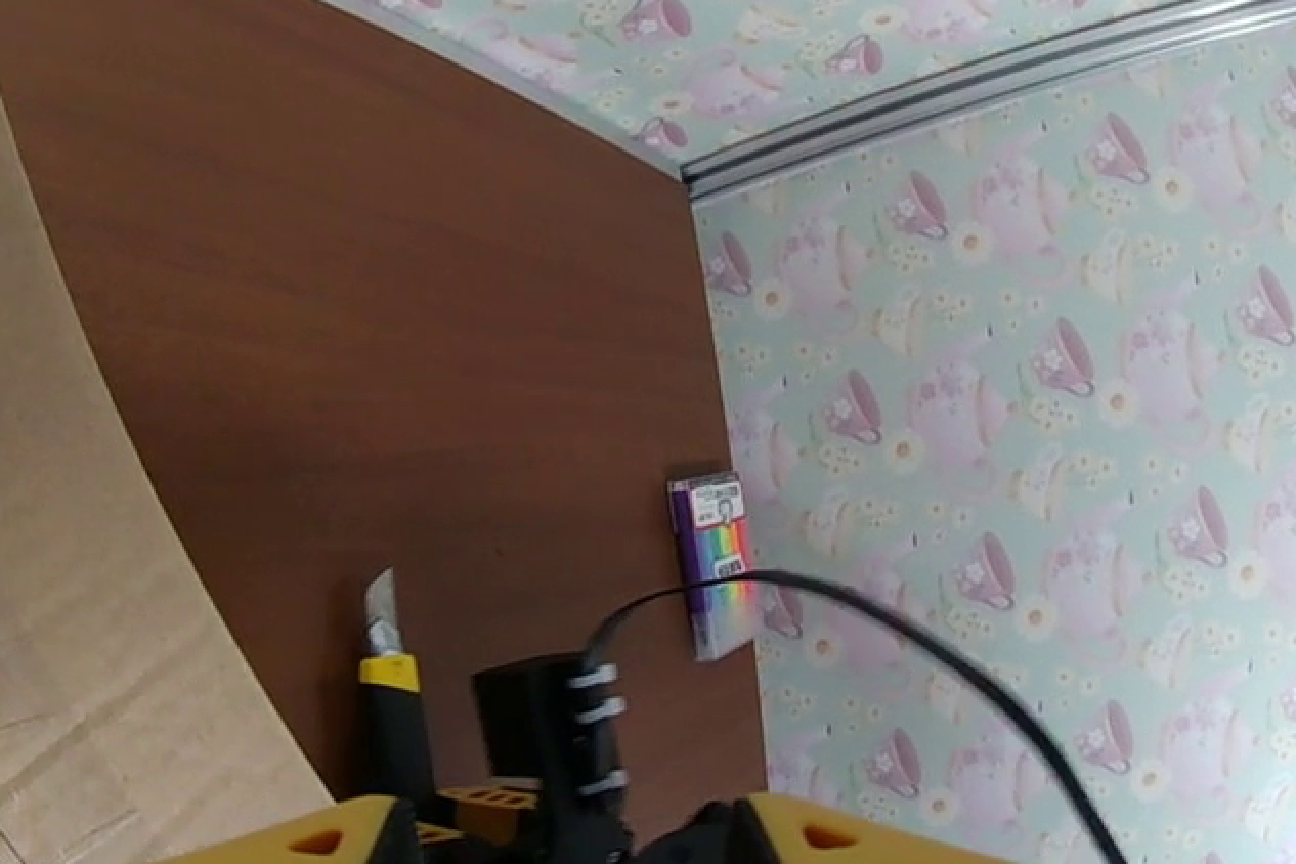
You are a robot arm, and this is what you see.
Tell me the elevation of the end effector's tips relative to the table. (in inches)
I'd estimate 10.5 inches.

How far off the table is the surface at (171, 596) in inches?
It's 6.5 inches up.

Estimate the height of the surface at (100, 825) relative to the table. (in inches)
It's 6.5 inches up.

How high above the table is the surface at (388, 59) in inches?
It's 0.0 inches up.

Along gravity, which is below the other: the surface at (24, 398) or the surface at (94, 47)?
It's the surface at (94, 47).

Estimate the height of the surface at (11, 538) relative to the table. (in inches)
It's 6.6 inches up.

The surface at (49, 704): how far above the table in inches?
Its height is 6.6 inches.

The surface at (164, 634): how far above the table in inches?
It's 6.5 inches up.

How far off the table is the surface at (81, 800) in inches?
Its height is 6.6 inches.

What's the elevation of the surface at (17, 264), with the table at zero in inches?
Its height is 6.6 inches.

